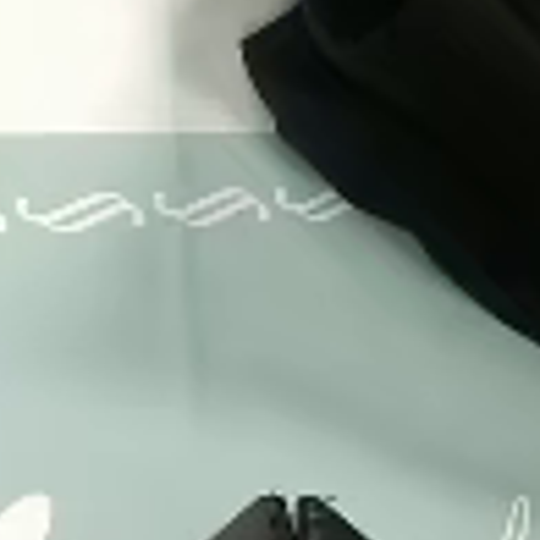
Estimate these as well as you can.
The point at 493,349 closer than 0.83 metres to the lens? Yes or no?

Yes.

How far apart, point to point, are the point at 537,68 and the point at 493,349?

Straight line: 0.081 metres.

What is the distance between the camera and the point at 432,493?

Roughly 0.371 metres.

